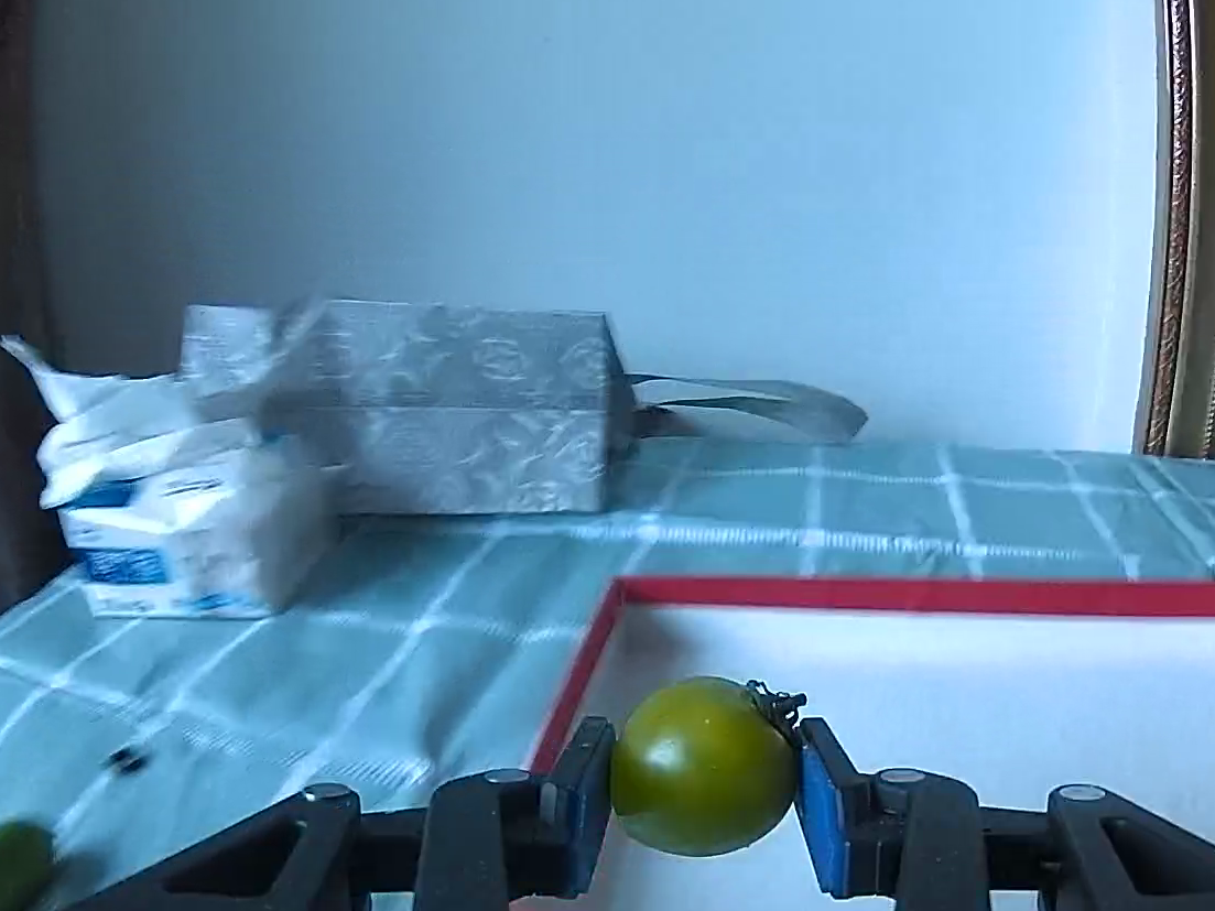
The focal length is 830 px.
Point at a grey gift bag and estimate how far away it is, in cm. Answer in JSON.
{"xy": [421, 404], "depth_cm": 46.9}
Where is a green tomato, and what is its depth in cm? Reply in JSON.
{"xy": [702, 778], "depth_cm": 12.4}
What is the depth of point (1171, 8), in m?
0.472
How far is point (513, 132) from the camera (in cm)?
67.5
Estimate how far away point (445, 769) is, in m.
0.286
